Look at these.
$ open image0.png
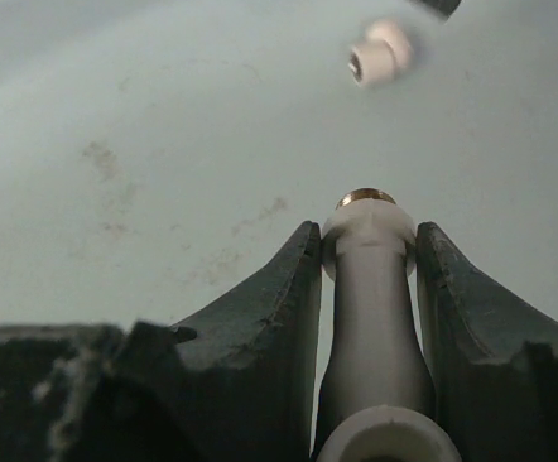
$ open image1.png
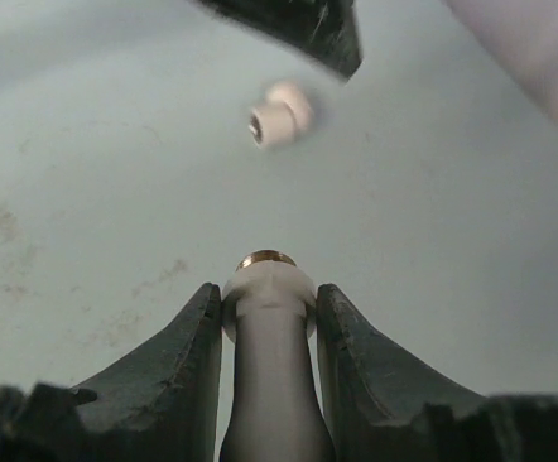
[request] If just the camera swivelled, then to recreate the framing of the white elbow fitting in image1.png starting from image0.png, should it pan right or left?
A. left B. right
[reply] B.
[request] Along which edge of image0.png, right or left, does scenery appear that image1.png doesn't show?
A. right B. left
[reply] B.
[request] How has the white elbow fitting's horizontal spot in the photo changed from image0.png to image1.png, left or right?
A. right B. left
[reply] B.
